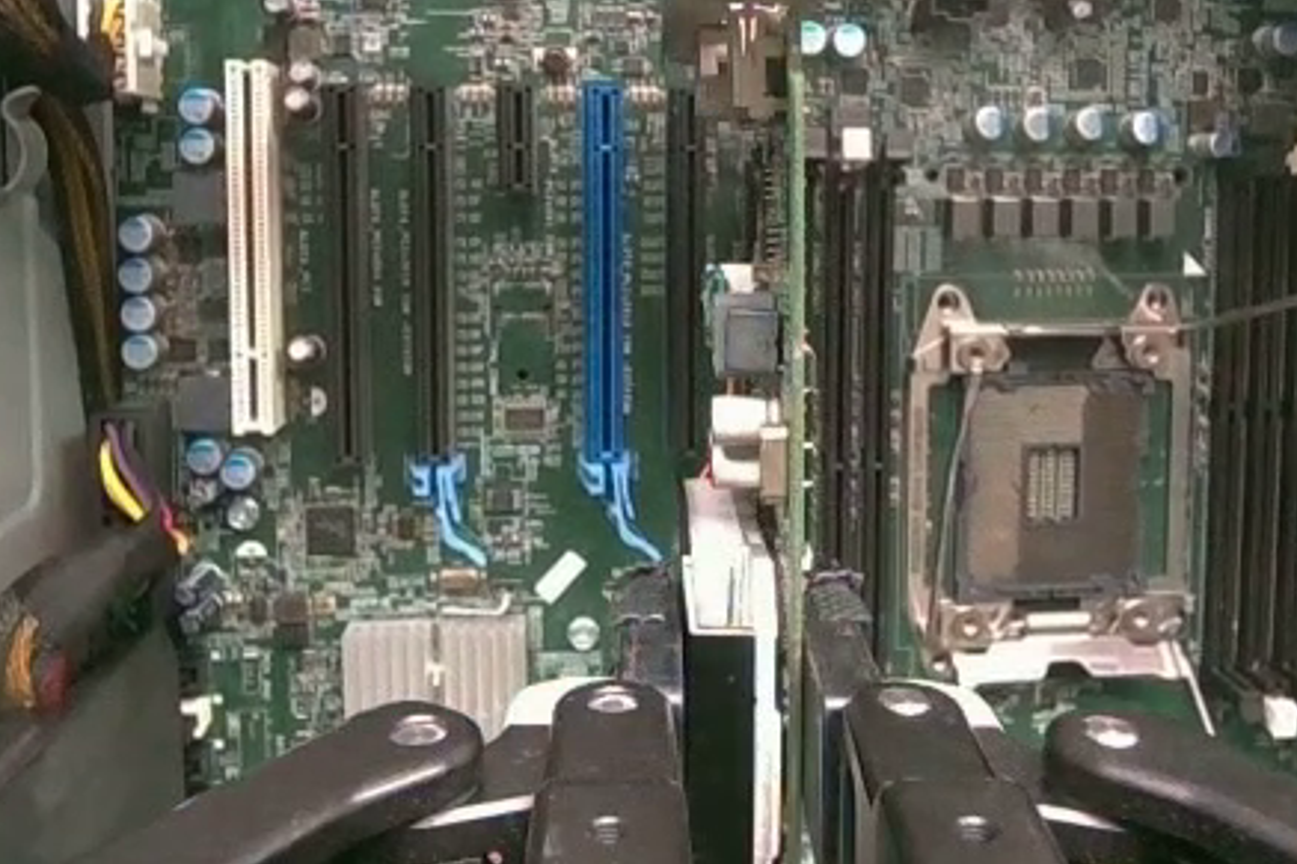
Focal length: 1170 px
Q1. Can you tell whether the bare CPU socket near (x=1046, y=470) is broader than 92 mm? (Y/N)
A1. N

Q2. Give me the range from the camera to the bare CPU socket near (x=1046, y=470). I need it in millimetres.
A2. Around 302 mm

